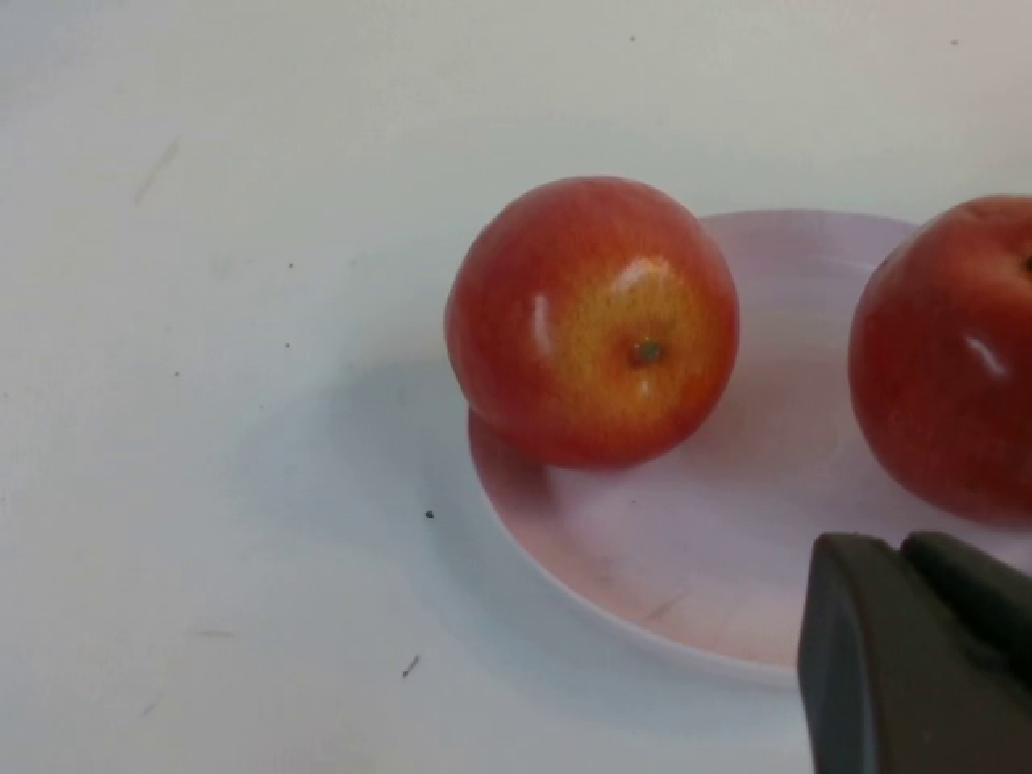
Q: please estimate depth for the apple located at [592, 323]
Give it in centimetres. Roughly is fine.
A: 22
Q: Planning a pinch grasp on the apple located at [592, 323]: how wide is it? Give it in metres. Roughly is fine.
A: 0.07
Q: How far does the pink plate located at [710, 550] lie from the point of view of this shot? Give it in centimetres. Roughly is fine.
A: 27
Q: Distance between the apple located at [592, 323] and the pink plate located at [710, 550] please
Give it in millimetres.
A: 81
